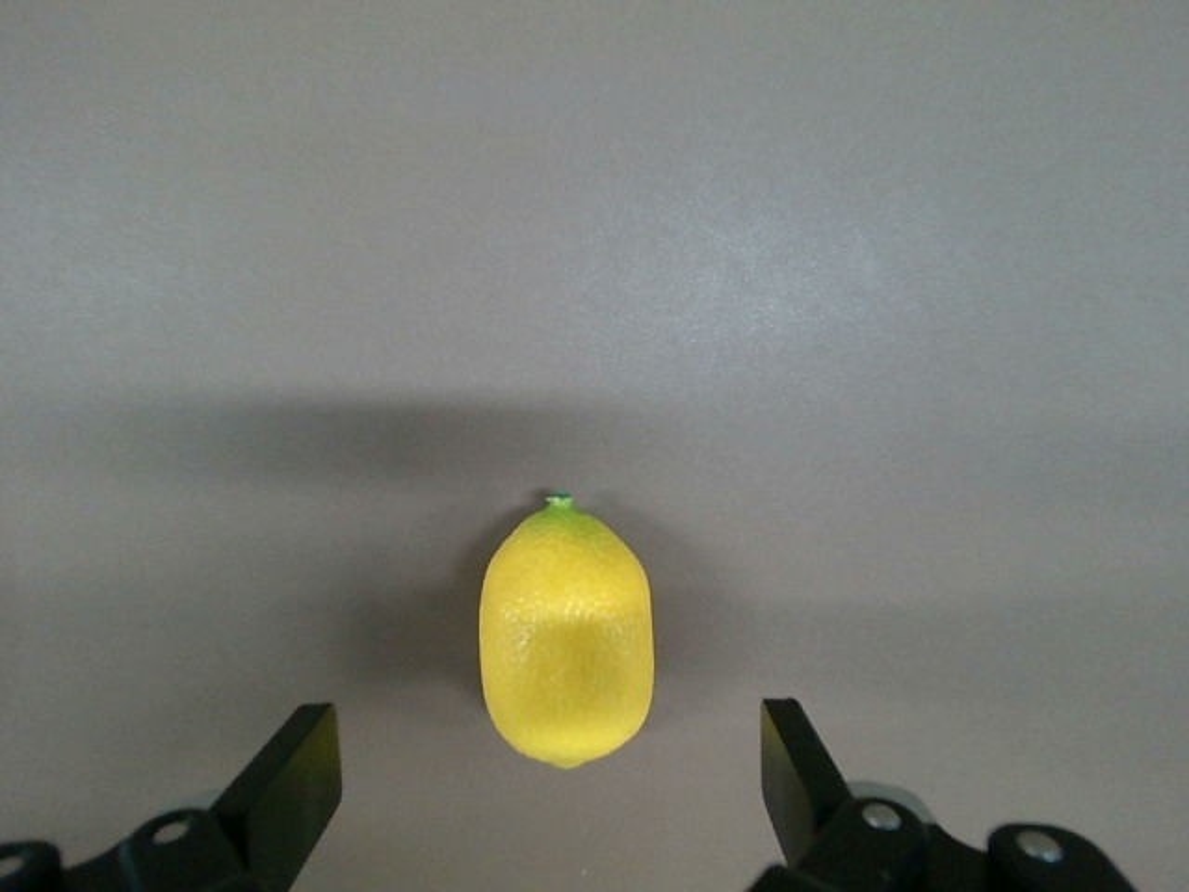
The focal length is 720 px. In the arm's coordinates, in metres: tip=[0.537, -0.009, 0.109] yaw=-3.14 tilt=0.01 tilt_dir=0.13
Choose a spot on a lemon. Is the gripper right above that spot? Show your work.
Lemon: pixel (567, 603)
Going straight down, the gripper lands at: (563, 622)
Offset right in the picture ≈ 0.001 m
Offset up in the picture ≈ 0.005 m
Picture right, in the arm's axes = (cos(yaw), sin(yaw)) = (cos(-3.14), sin(-3.14)) = (-1.000, -0.002)
Picture up, in the arm's axes = (-sin(yaw), cos(yaw)) = (0.002, -1.000)
Move = offset right × picture right + offset up × picture up = 0.001 × (-1.000, -0.002) + 0.005 × (0.002, -1.000) = (-0.001, -0.005) m
New position = tip + move = (0.537, -0.009) + (-0.001, -0.005) = (0.536, -0.014) m
Distance to move = √((-0.001)² + (-0.005)²) = 0.005 m
Lined up (within 0.02 m)? 0.005 < 0.02, so yes
